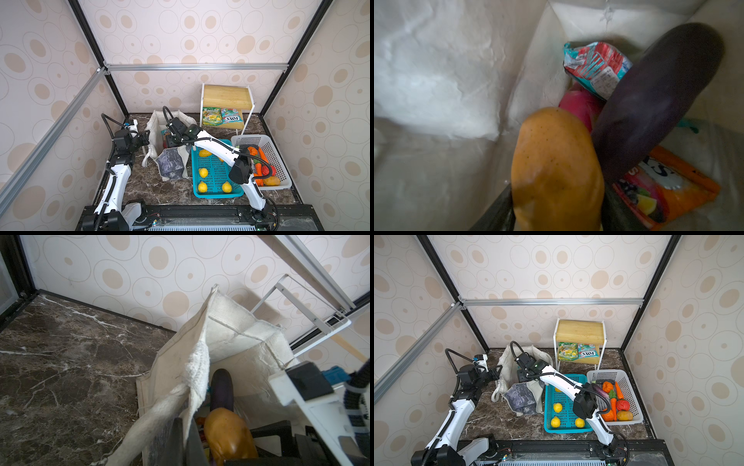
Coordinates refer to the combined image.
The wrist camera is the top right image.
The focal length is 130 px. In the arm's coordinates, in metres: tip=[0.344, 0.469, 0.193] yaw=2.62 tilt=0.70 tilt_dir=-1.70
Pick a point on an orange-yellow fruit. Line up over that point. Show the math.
Orange-yellow fruit: at (554, 160)
Going straight down, the gripper lands at: (557, 188)
Offset right in the picture ≈ 0.008 m, ignoring height (the point only appears left of the landing spot because of the viewpoint)
Offset up in the picture ≈ 0.023 m
Picture right, in the arm's axes = (cos(yaw), sin(yaw)) = (cos(2.62), sin(2.62)) = (-0.867, 0.498)
Picture up, in the arm's axes = (-sin(yaw), cos(yaw)) = (-0.498, -0.867)
Move = offset right * picture right + offset up * picture up = 0.008 * (-0.867, 0.498) + 0.023 * (-0.498, -0.867) = (-0.018, -0.016) m
Target = tip + move = (0.344, 0.469) + (-0.018, -0.016) = (0.326, 0.453) m
Length of the move = sqrt((-0.018)^2 + (-0.016)^2) = 0.024 m
Lined up to begin with (within 0.02 m)? 0.024 >= 0.02, so no
